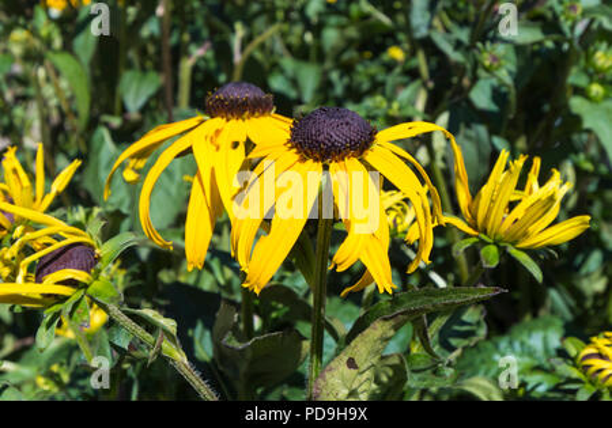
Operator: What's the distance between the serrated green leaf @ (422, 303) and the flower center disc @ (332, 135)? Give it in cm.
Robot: approx. 4.4 cm
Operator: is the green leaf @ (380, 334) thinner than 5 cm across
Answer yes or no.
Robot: yes
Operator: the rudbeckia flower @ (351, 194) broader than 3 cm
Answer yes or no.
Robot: yes
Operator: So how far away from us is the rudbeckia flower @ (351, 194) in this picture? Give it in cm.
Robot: approx. 21.6 cm
